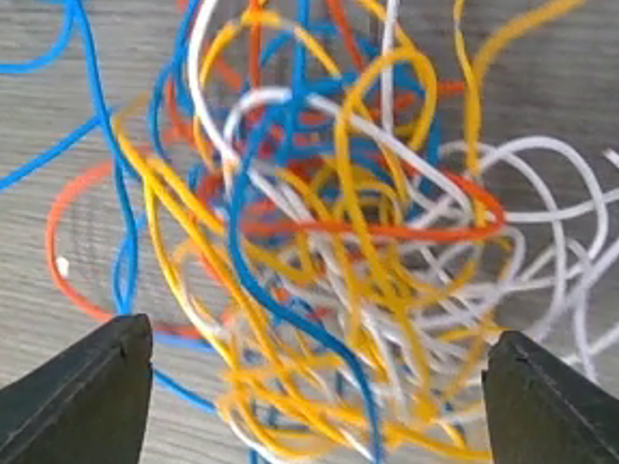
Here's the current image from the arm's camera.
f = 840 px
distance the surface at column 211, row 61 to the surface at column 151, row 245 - 58 mm.
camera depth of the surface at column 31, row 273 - 248 mm.
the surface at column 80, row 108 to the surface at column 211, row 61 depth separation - 32 mm.
